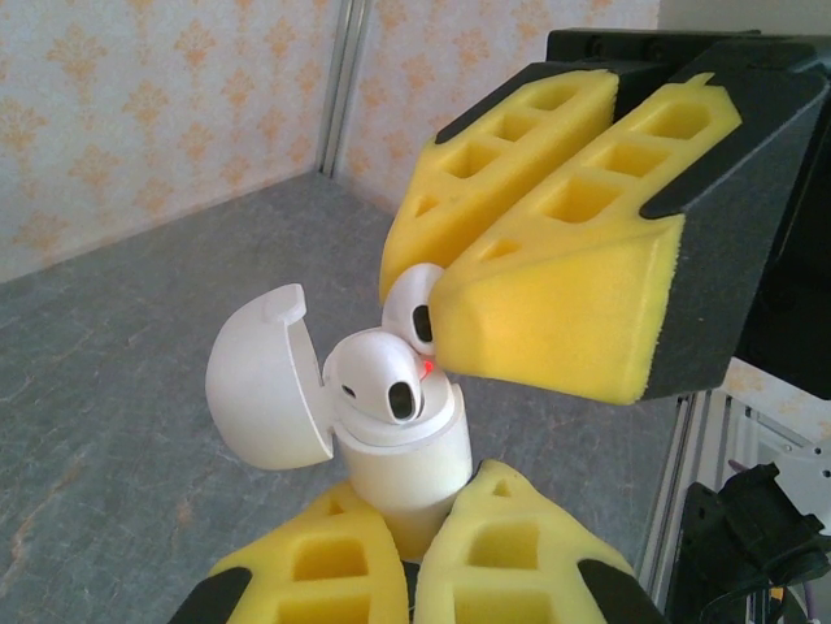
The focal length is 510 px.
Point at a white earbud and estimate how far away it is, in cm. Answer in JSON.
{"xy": [373, 371], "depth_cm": 7.3}
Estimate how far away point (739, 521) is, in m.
0.452
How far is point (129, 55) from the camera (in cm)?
55.4
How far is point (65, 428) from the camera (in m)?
0.453
